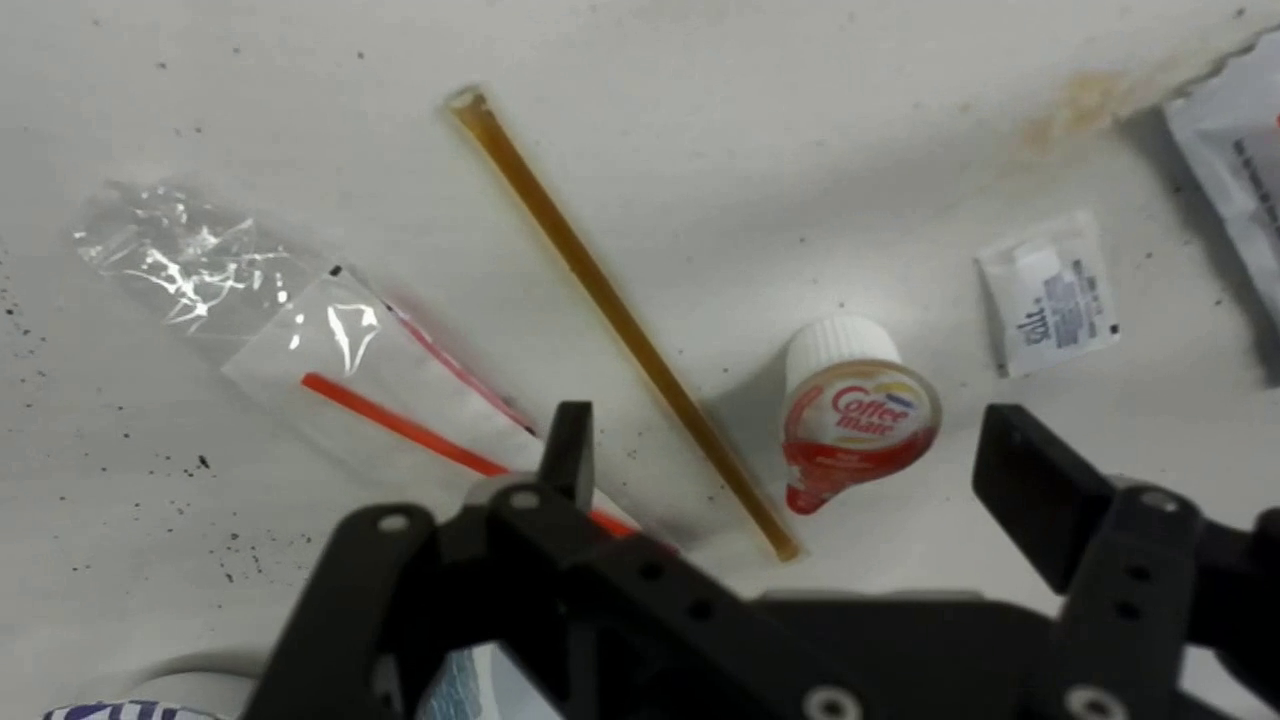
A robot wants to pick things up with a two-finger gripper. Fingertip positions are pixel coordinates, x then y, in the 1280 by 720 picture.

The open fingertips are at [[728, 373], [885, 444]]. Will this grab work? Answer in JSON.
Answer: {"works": true}

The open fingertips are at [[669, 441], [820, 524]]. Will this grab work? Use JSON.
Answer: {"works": false, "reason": "slips"}

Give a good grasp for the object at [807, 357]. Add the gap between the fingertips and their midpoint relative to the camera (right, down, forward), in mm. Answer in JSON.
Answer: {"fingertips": [[683, 377], [1022, 339]], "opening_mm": 79, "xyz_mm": [48, -1, 177]}

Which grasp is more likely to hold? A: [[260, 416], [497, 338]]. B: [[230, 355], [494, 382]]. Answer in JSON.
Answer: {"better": "A", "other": "too_narrow"}

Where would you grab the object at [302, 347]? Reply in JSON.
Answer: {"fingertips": [[301, 438], [433, 285]]}

